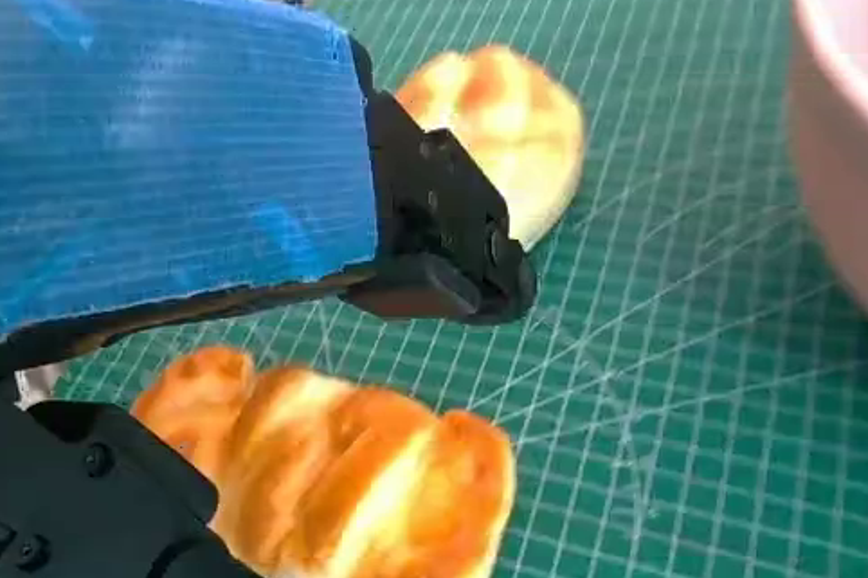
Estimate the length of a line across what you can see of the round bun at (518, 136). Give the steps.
Physical size ≈ 7.1 cm
Edges: (447, 50), (569, 199)
Size in the image = √((569 - 447)² + (199 - 50)²) = 193 px
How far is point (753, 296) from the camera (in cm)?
22.9
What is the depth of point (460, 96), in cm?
23.9
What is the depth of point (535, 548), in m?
0.202
